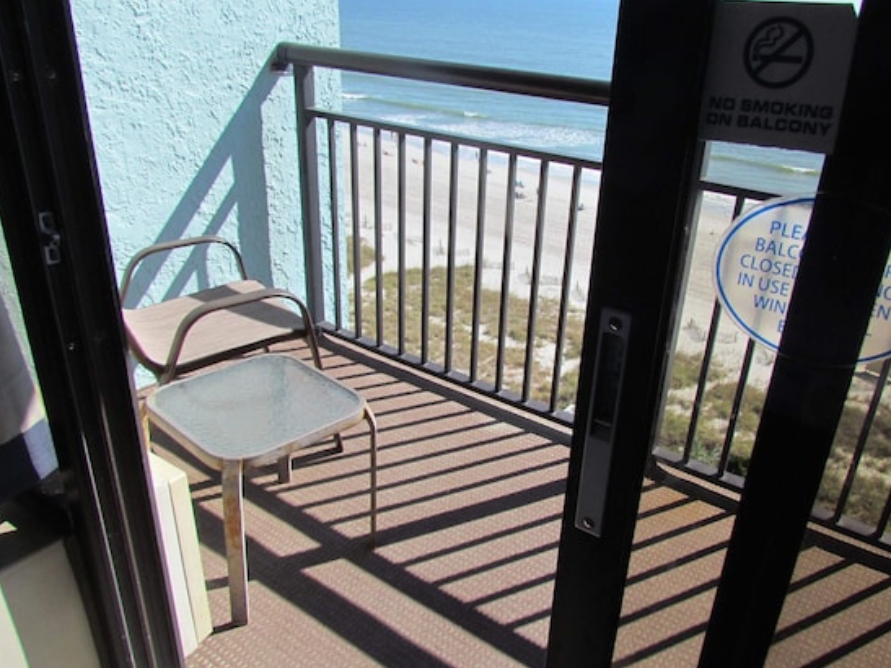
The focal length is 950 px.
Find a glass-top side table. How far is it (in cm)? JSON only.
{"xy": [258, 432], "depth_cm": 182.8}
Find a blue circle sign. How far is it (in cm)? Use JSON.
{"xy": [777, 268], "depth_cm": 100.6}
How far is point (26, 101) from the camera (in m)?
1.23
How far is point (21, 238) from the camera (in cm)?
128.7
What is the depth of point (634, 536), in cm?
117.3
